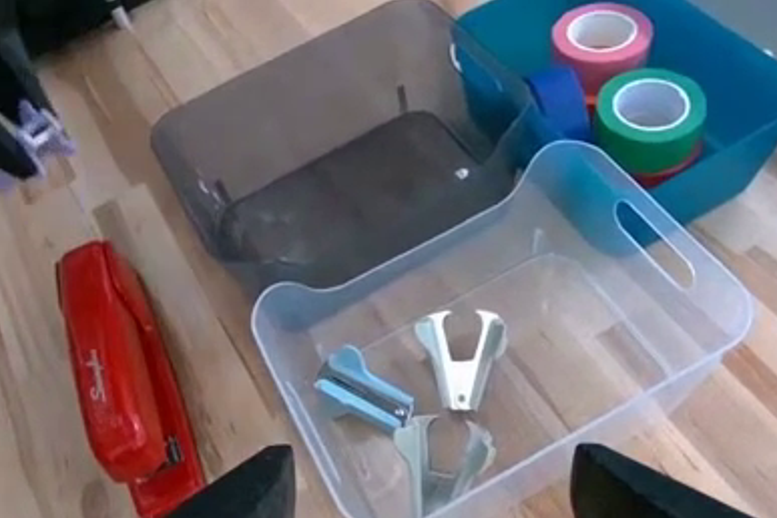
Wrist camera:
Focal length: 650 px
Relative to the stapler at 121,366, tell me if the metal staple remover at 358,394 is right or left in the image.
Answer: right
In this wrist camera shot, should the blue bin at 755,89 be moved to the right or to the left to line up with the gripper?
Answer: left
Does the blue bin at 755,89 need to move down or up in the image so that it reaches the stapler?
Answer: down
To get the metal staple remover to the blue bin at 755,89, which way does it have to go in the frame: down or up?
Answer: up
